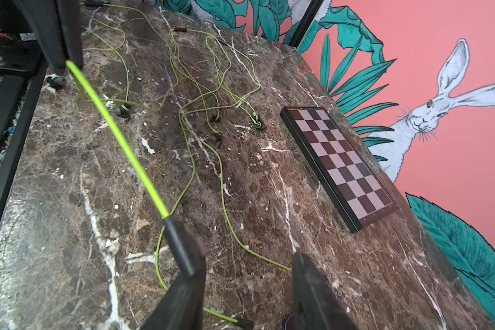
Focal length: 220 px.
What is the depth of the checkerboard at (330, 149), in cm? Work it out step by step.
Physical size ≈ 27.2 cm
Edge pixels: (304, 107), (375, 220)
Apparent size = √((375 − 304)² + (220 − 107)²) = 133 px
Depth = focal length × physical size ÷ apparent size = 220 × 27.2 ÷ 133 = 45.0 cm
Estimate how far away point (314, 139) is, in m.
0.471
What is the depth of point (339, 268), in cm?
33.6
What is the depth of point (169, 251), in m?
0.256
